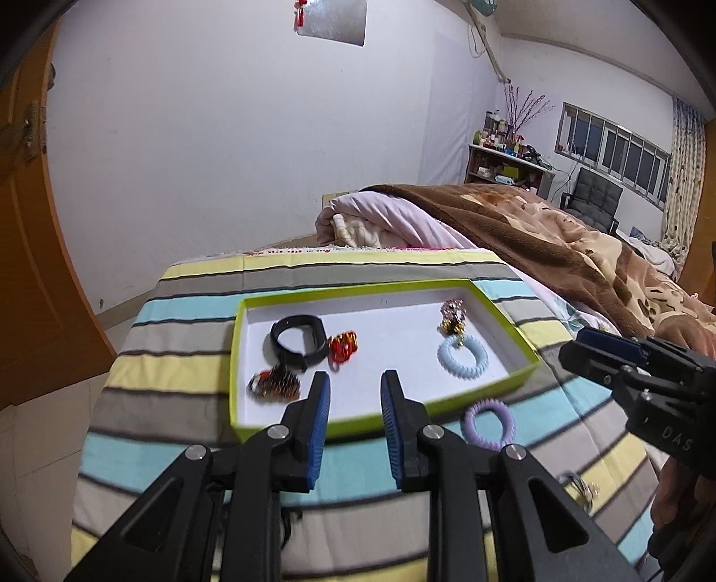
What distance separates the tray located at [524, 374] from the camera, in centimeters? 21.9 centimeters.
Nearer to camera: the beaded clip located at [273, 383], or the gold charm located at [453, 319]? The beaded clip.
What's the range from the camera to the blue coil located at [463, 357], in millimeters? 267 millimeters.
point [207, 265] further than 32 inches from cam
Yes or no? No.
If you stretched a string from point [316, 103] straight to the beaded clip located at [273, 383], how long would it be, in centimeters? 130.9 centimeters.
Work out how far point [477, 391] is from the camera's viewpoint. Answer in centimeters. 20.3 centimeters.
